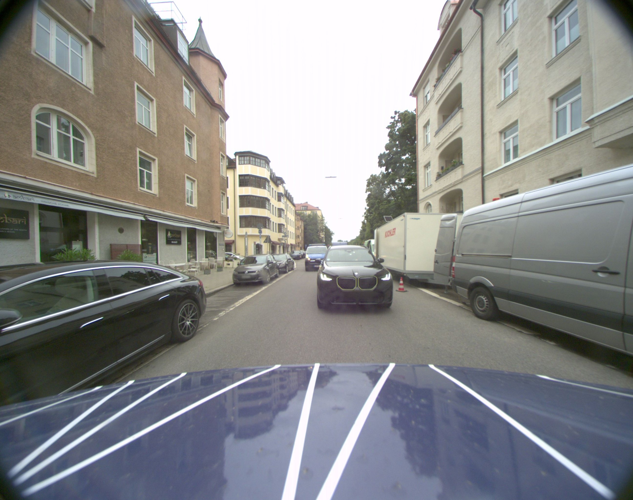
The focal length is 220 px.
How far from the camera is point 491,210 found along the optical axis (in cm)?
473

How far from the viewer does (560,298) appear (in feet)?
10.4

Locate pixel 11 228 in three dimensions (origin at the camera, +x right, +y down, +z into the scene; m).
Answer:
(-9.18, -0.71, 6.65)

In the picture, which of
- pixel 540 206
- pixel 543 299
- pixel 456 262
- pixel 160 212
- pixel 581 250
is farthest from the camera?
pixel 160 212

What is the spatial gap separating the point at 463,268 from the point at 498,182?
10.8 m

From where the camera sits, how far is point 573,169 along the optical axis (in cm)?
884

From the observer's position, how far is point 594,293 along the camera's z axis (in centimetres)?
281

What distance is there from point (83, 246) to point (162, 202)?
15.8ft

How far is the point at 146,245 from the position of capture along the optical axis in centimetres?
1238

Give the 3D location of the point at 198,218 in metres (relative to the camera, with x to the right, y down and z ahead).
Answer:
(-8.88, -2.53, 16.50)

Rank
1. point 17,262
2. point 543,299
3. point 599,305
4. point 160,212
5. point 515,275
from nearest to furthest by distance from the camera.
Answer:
point 599,305
point 543,299
point 515,275
point 17,262
point 160,212

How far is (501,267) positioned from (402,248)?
461 cm

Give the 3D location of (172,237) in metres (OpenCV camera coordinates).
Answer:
(-8.97, -0.94, 13.70)

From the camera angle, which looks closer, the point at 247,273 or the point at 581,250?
the point at 581,250

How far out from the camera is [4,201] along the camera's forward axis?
251 inches

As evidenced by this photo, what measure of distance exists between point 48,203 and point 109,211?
2298 mm

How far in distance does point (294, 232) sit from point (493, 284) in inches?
2447

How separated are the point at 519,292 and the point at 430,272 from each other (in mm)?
4619

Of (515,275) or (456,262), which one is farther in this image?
(456,262)

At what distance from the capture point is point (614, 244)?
105 inches

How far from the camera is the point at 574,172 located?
29.0 feet

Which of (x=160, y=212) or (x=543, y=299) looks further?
(x=160, y=212)

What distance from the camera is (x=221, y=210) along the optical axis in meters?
19.4
